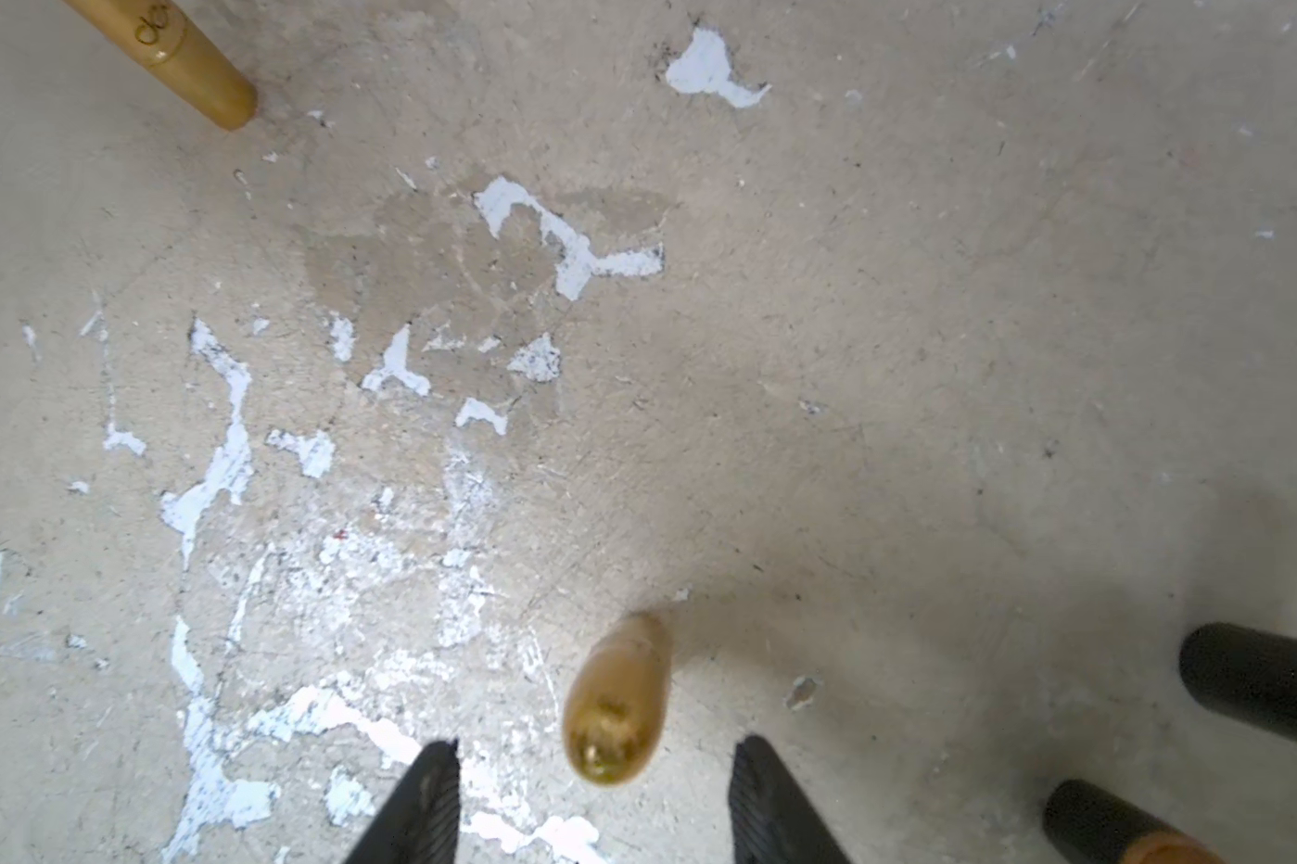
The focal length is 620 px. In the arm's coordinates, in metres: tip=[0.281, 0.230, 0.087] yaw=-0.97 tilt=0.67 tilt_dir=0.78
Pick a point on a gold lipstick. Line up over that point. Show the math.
Gold lipstick: at (616, 705)
Where the gripper would land: (597, 763)
Offset right in the picture ≈ 0.003 m
Offset up in the picture ≈ 0.008 m
Picture right, in the arm's axes = (cos(yaw), sin(yaw)) = (cos(-0.97), sin(-0.97)) = (0.565, -0.825)
Picture up, in the arm's axes = (-sin(yaw), cos(yaw)) = (0.825, 0.565)
Move = offset right × picture right + offset up × picture up = 0.003 × (0.565, -0.825) + 0.008 × (0.825, 0.565) = (0.008, 0.002) m
New position = tip + move = (0.281, 0.230) + (0.008, 0.002) = (0.289, 0.232) m
Length of the move = √(0.008² + 0.002²) = 0.008 m
Lined up already (within 0.02 m)? 0.008 < 0.02, so yes
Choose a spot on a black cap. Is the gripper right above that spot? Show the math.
Black cap: at (1095, 833)
Where the gripper would land: (597, 763)
Offset right in the picture ≈ 0.101 m
Offset up in the picture ≈ -0.023 m
Picture right, in the arm's axes = (cos(yaw), sin(yaw)) = (cos(-0.97), sin(-0.97)) = (0.565, -0.825)
Picture up, in the arm's axes = (-sin(yaw), cos(yaw)) = (0.825, 0.565)
Move = offset right × picture right + offset up × picture up = 0.101 × (0.565, -0.825) + (-0.023) × (0.825, 0.565) = (0.038, -0.096) m
New position = tip + move = (0.281, 0.230) + (0.038, -0.096) = (0.319, 0.134) m
Length of the move = √(0.038² + (-0.096)²) = 0.103 m
Lined up (within 0.02 m)? 0.103 ≥ 0.02, so no
